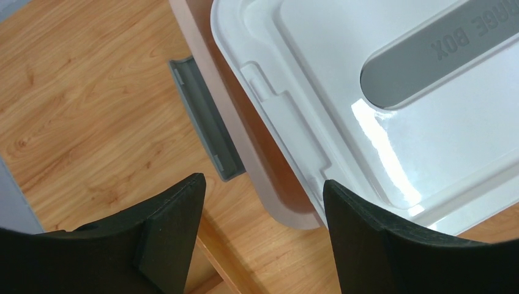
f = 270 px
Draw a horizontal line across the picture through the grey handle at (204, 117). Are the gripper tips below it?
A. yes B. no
A

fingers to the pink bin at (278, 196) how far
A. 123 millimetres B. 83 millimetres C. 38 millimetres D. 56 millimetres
C

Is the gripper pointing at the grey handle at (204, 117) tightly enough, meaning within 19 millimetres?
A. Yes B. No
B

